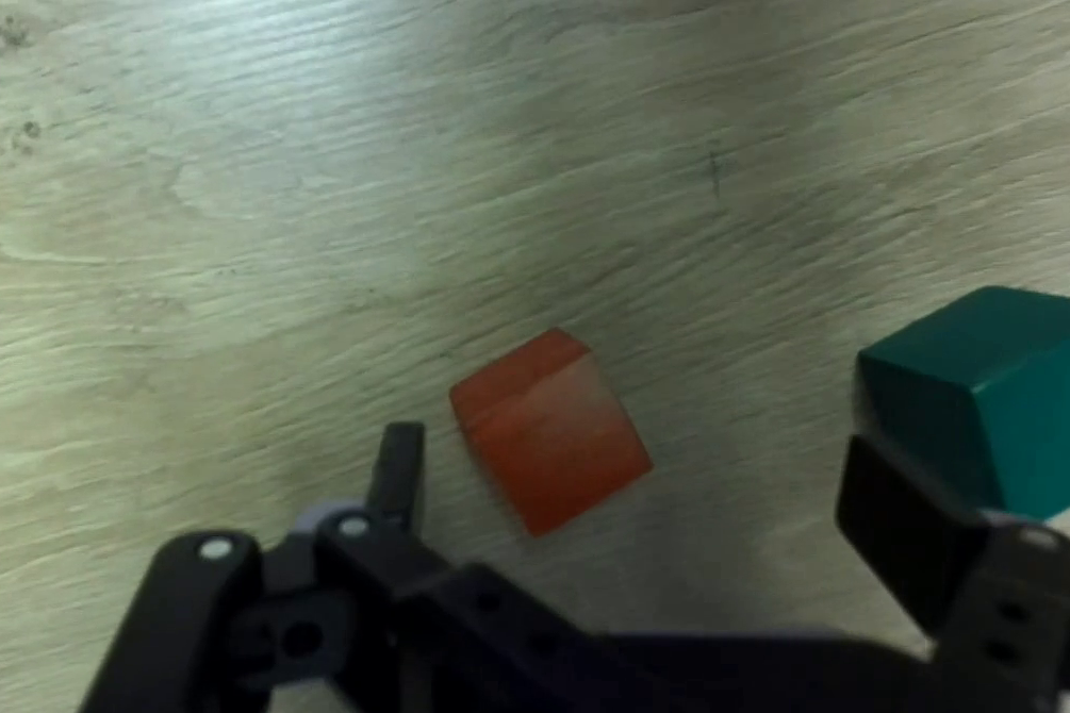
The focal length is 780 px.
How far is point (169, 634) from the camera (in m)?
0.097
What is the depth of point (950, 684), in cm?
7.9
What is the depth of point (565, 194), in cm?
23.1
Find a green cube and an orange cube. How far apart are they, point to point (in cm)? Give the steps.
Green cube: at (1063, 398), depth: about 21.5 cm
Orange cube: at (555, 443), depth: about 20.3 cm
Difference across the image: about 14.1 cm
Depth difference = 21.5 - 20.3 = 1.2 cm
Total distance = sqrt(difference across the image^2 + depth difference^2) = sqrt(14.1^2 + 1.2^2) = 14.2 cm
